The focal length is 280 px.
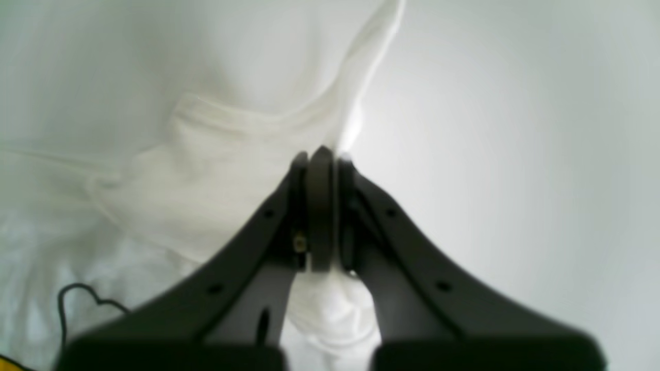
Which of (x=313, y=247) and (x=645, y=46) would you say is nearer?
(x=313, y=247)

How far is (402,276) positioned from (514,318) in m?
0.02

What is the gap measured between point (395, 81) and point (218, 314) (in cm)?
18.1

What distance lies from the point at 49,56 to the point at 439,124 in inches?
10.55

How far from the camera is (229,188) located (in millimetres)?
166

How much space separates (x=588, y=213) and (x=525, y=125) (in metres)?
0.07

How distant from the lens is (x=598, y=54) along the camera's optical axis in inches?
7.81

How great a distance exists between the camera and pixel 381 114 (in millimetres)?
188

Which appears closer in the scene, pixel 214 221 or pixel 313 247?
pixel 313 247

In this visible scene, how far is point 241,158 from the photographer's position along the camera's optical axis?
0.557ft

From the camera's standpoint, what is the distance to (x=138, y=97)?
186 millimetres

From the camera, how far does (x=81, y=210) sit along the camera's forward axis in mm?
173

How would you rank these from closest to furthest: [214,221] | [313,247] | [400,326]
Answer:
1. [400,326]
2. [313,247]
3. [214,221]

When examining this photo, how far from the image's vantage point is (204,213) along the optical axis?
6.52 inches

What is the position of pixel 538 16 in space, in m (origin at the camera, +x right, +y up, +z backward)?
(0.150, 0.123, -0.202)

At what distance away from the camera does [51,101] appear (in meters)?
0.18

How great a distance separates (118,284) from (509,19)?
1.027ft

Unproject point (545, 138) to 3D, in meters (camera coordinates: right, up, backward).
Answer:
(0.144, 0.032, -0.188)

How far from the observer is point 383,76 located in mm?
191

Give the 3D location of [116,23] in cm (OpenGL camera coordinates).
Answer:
(-14.9, 11.3, -19.4)

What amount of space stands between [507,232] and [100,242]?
251 millimetres

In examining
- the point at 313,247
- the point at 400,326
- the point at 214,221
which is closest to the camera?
the point at 400,326

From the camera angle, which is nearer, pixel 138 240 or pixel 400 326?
pixel 400 326
